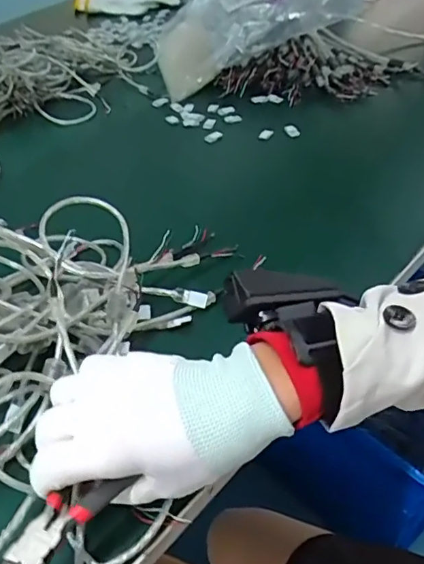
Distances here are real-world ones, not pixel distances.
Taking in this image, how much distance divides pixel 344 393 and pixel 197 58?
0.640 m

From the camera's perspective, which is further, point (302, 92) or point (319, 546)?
point (302, 92)

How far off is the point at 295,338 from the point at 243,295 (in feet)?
0.150

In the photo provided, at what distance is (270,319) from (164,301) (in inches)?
5.76

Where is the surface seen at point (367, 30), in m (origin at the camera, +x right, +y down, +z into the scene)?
(0.230, -0.371, 0.832)

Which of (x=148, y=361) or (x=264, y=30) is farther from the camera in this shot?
(x=264, y=30)

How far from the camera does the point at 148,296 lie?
1.441 ft

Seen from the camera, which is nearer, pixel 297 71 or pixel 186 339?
pixel 186 339

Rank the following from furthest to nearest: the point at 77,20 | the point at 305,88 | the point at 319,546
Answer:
the point at 77,20, the point at 305,88, the point at 319,546

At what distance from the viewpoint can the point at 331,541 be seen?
0.549m

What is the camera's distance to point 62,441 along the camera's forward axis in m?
0.273

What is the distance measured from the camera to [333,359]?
28.0 centimetres

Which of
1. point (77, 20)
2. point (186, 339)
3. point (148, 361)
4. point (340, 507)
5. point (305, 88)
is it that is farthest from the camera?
point (77, 20)

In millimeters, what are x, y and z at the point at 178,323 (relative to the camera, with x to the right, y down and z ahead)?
(-27, 34, 427)

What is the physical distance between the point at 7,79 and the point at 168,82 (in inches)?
8.97

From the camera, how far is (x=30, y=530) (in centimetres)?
25.9

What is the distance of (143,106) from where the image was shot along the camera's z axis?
2.523ft

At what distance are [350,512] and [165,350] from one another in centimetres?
62.7

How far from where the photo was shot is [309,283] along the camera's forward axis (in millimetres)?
331

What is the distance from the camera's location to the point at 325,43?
81.3cm

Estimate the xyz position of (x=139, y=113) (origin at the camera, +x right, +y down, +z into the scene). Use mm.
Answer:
(-102, -234, 756)

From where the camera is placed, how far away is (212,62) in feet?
2.600

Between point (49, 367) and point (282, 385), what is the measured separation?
6.80 inches
